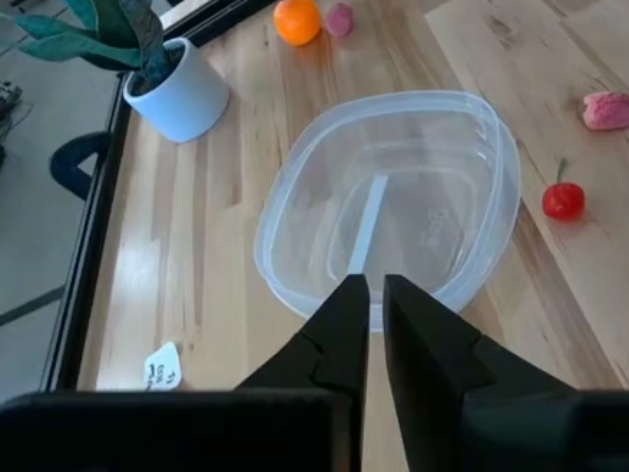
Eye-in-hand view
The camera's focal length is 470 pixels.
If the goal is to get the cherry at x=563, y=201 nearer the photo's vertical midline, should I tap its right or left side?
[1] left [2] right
[2]
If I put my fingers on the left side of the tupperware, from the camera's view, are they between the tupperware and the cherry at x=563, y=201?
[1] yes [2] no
[2]
